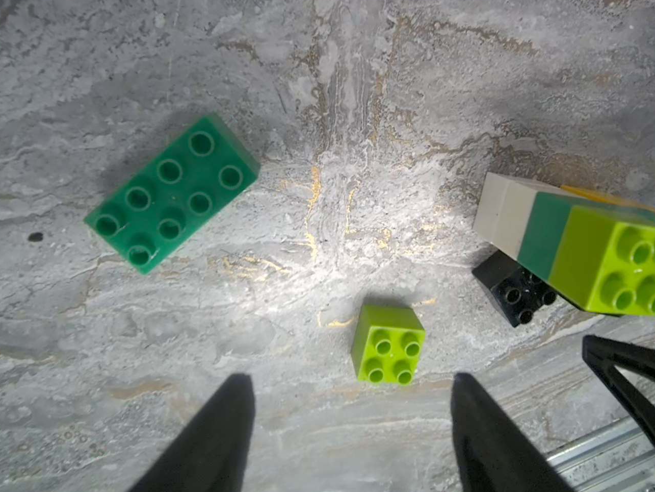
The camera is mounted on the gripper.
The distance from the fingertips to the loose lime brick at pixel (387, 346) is 84 mm.
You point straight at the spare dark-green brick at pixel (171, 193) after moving 73 mm to the left and 28 mm up.
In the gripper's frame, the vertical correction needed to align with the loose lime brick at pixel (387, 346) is 53 mm down.
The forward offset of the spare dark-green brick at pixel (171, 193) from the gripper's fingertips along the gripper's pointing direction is 63 mm.
